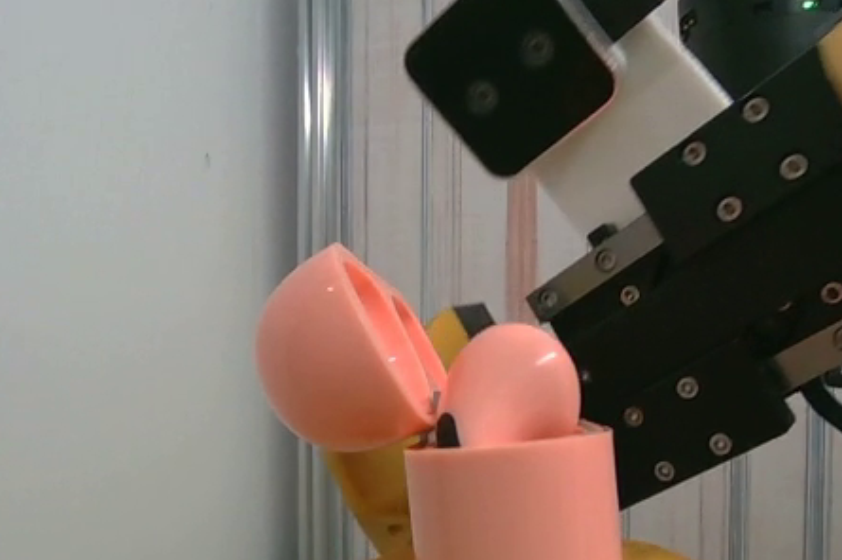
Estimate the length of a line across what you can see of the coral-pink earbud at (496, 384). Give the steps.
Actual size ≈ 1.4 cm
Opposite edges: (442, 392), (577, 374)
Apparent size = √((577 − 442)² + (392 − 374)²) = 136 px
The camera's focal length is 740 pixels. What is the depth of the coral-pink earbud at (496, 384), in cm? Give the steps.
Distance = focal length × actual size ÷ apparent size = 740 × 1.4 ÷ 136 = 7.6 cm
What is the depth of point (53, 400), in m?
0.637
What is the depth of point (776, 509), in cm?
69.8
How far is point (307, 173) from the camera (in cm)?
86.7
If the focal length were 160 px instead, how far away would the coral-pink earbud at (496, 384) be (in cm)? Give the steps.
Distance = focal length × actual size ÷ apparent size = 160 × 1.4 ÷ 136 = 1.6 cm
